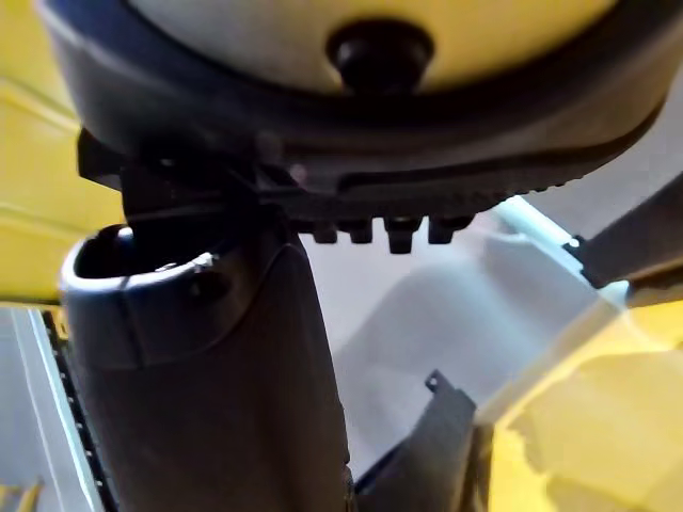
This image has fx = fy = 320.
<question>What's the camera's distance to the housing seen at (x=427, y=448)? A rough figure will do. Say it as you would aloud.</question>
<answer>ninety millimetres</answer>
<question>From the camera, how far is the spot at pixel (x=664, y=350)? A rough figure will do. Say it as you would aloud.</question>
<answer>one hundred nineteen millimetres</answer>
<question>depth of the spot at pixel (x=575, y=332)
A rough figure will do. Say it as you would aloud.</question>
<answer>one hundred fifty-three millimetres</answer>
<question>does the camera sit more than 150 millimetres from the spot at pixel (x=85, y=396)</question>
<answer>nope</answer>
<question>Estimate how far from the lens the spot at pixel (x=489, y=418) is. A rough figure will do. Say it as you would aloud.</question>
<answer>one hundred thirty-seven millimetres</answer>
